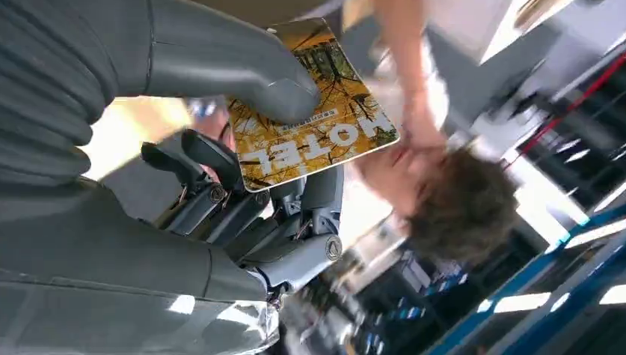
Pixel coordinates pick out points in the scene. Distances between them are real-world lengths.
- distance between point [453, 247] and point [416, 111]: 27 cm.
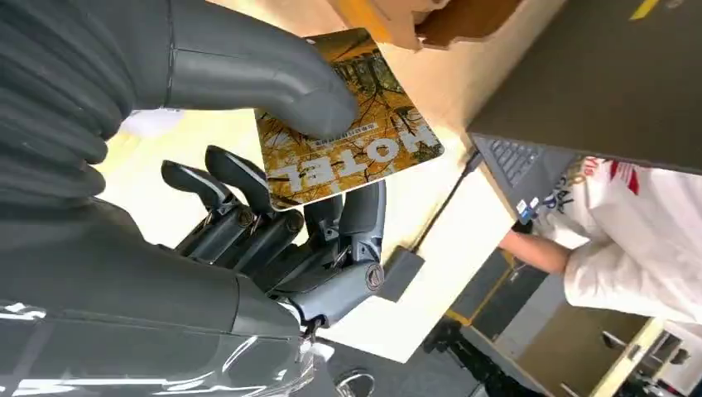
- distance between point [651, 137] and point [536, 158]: 25 cm.
